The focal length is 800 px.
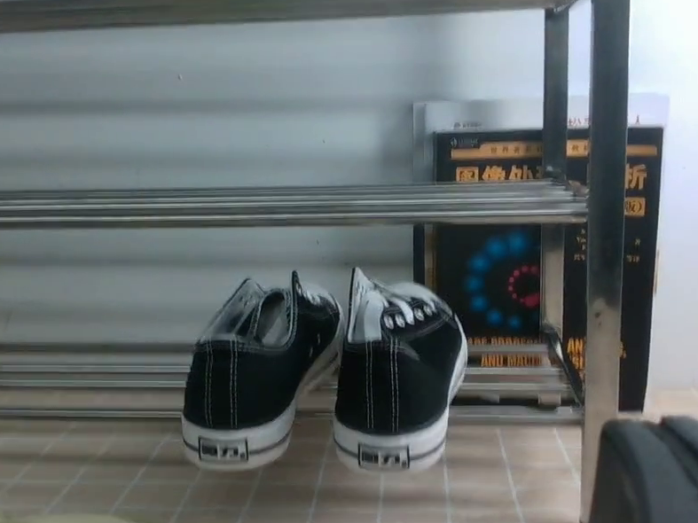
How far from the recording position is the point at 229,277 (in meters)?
0.824

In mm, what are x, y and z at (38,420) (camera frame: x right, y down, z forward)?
(-291, 149, 744)

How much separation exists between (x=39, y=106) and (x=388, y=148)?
35.0 cm

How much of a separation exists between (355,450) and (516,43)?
1.441 feet

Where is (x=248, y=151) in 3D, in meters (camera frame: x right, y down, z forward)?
(-0.098, -0.108, 0.790)

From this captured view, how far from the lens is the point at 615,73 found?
1.573 feet

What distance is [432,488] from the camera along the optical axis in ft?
1.951

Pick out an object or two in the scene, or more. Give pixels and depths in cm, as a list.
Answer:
- rack [146,208]: 63.4 cm
- sneakers [253,377]: 47.5 cm

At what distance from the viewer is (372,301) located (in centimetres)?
52.9

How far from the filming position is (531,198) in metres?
0.610

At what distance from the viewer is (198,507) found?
1.898 ft

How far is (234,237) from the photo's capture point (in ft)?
2.673

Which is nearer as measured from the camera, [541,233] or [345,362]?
[345,362]

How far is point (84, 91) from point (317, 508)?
476 mm

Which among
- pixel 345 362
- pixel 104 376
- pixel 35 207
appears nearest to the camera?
pixel 345 362

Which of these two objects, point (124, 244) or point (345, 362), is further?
point (124, 244)

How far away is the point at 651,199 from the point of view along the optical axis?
0.669 metres

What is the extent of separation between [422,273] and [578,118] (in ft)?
0.622
